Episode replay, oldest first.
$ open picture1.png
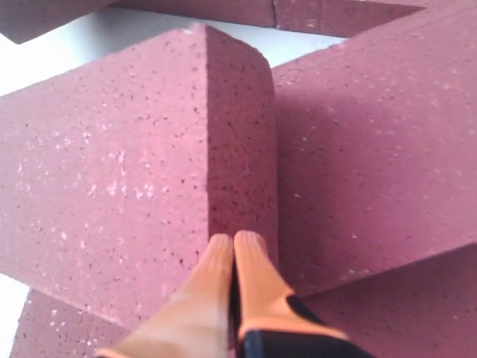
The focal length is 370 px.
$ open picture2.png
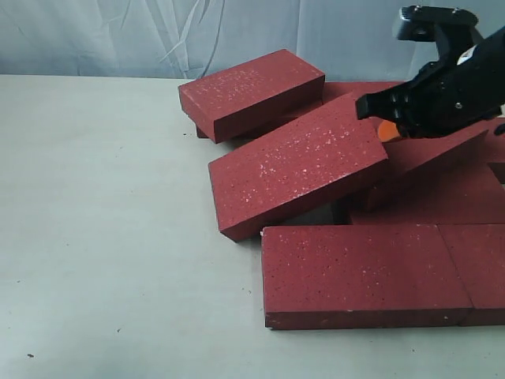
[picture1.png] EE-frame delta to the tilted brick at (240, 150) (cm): 0.2 to the right; 2.6 up; 3.7 forward
